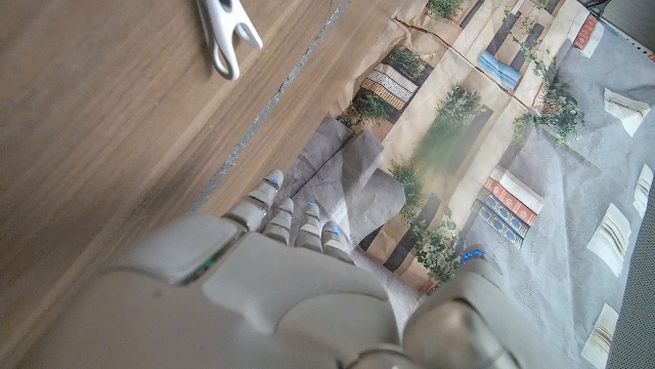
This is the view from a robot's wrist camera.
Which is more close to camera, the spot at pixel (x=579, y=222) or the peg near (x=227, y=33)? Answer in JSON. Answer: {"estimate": "peg near (x=227, y=33)"}
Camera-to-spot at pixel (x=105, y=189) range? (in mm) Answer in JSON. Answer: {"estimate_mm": 135}
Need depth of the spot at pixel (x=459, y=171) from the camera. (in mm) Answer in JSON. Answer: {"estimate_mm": 551}
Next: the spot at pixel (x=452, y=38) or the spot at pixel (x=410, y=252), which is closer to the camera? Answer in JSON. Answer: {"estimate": "spot at pixel (x=410, y=252)"}
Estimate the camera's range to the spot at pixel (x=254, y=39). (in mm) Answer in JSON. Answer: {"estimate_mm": 154}
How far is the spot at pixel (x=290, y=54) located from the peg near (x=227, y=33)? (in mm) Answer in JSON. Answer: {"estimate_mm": 125}
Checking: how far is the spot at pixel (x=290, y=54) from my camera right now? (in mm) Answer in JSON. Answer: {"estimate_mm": 246}
